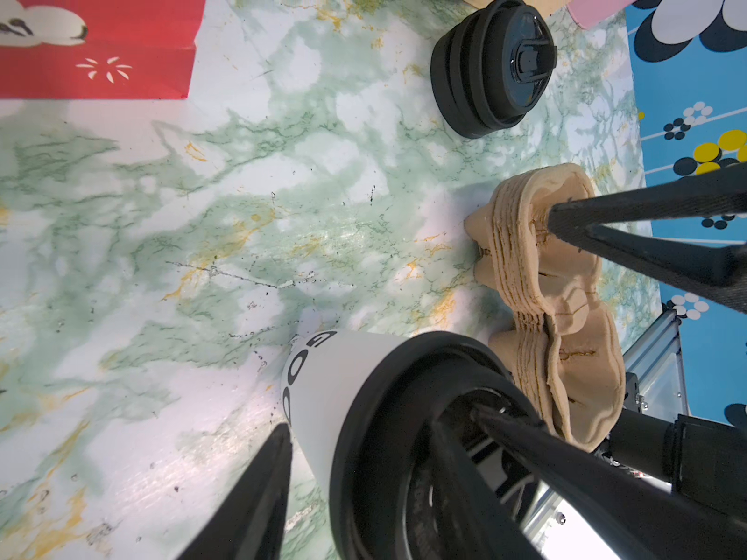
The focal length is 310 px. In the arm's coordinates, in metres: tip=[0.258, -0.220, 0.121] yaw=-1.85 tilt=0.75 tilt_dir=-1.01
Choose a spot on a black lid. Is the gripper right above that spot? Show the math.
Black lid: pixel (375, 383)
Going straight down, the gripper lands at: (344, 432)
Error right in the image ≈ 0.012 m
Error up in the image ≈ 0.013 m
Image right, in the arm's axes = (cos(yaw), sin(yaw)) = (cos(-1.85), sin(-1.85)) = (-0.276, -0.961)
Image up, in the arm's axes = (-sin(yaw), cos(yaw)) = (0.961, -0.276)
Move = error right × image right + error up × image up = 0.012 × (-0.276, -0.961) + 0.013 × (0.961, -0.276) = (0.009, -0.015) m
New position = tip + move = (0.258, -0.220) + (0.009, -0.015) = (0.267, -0.235) m
Distance to move = √(0.009² + (-0.015)²) = 0.017 m
Lined up (within 0.02 m)? 0.017 < 0.02, so yes
